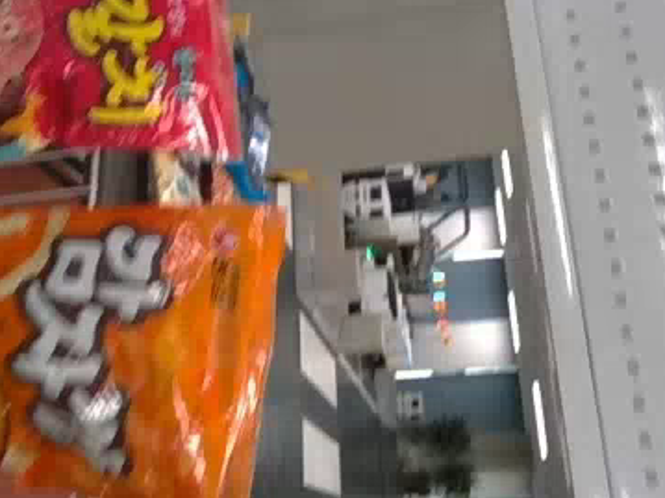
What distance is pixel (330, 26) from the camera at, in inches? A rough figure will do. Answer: It's roughly 75 inches from the lens.
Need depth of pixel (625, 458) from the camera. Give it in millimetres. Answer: 326 millimetres from the camera.
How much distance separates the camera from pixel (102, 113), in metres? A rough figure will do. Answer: That's 0.40 metres.
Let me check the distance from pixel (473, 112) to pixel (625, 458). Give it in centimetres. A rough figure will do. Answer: Approximately 195 centimetres.
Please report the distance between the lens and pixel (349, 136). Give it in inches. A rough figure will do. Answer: Approximately 91 inches.
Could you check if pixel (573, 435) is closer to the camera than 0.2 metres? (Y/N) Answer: N.
